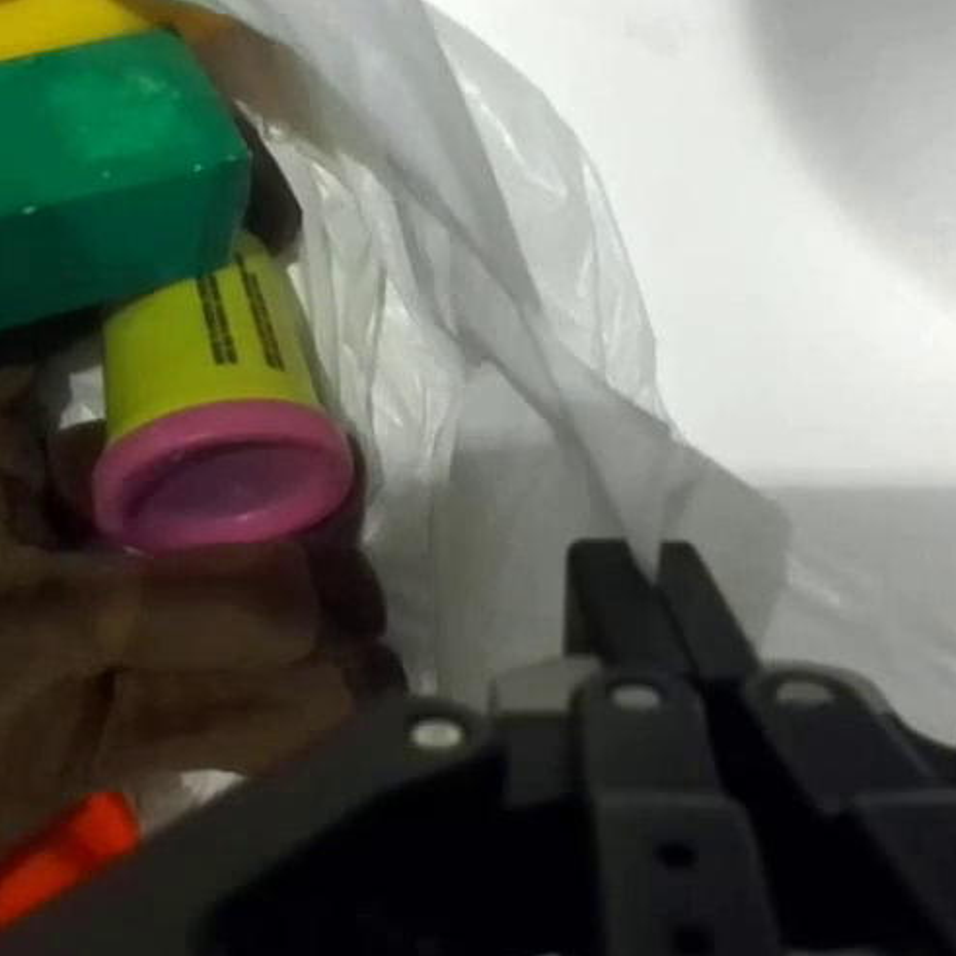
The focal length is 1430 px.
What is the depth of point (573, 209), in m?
0.300
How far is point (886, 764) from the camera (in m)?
0.117
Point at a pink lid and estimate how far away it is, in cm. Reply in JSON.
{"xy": [228, 476], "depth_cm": 27.6}
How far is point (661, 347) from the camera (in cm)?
32.3
